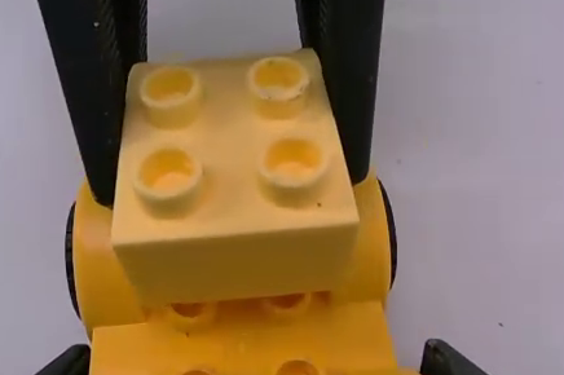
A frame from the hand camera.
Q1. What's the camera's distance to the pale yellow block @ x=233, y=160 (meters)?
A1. About 0.074m from the camera.

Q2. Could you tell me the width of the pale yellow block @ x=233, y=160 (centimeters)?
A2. The pale yellow block @ x=233, y=160: about 3.3cm.

